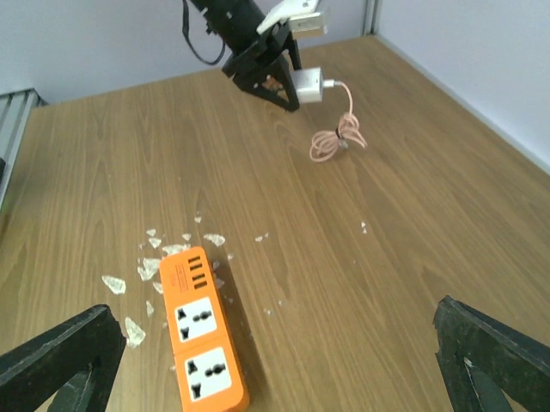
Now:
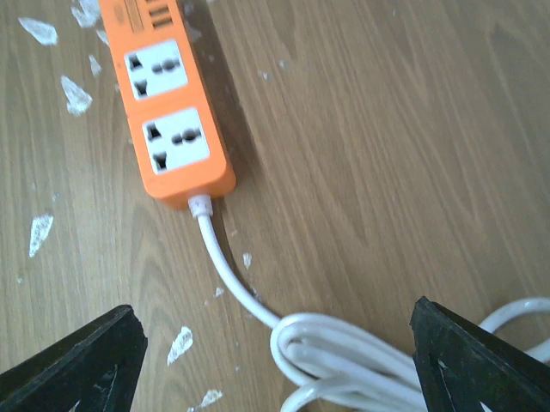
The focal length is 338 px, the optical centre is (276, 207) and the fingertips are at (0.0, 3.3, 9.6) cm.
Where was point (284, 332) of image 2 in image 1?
out of view
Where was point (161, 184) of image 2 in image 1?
[195, 409]
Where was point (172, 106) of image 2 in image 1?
[205, 346]
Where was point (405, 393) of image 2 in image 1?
out of view
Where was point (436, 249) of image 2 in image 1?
out of view
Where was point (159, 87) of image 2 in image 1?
[197, 332]
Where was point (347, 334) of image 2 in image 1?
out of view
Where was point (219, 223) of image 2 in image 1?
out of view
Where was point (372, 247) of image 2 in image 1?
out of view
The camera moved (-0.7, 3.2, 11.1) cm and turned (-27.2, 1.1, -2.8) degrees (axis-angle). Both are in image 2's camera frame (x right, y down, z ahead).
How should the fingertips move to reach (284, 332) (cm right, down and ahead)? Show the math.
Match in image 1: out of view, so can't triangulate
Depth ~ 18.4 cm
Right of the camera = (x - centre x) * depth / focal length = (284 - 276) * 18.4 / 338 = 0.4 cm
Down from the camera = (y - centre y) * depth / focal length = (332 - 207) * 18.4 / 338 = 6.8 cm
Offset = (right, down, depth) - fingertips = (0.4, 6.8, 18.4) - (0.0, 3.3, 9.6) = (0.4, 3.5, 8.8) cm
Is that point where the fingertips would close? no
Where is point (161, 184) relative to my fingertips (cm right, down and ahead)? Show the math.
Match in image 1: (195, 409)
Lens distortion: too large to triangulate
Depth ~ 18.7 cm
Right of the camera = (x - centre x) * depth / focal length = (161 - 276) * 18.7 / 338 = -6.4 cm
Down from the camera = (y - centre y) * depth / focal length = (184 - 207) * 18.7 / 338 = -1.3 cm
Offset = (right, down, depth) - fingertips = (-6.4, -1.3, 18.7) - (0.0, 3.3, 9.6) = (-6.4, -4.6, 9.1) cm
Is that point where the fingertips would close? no
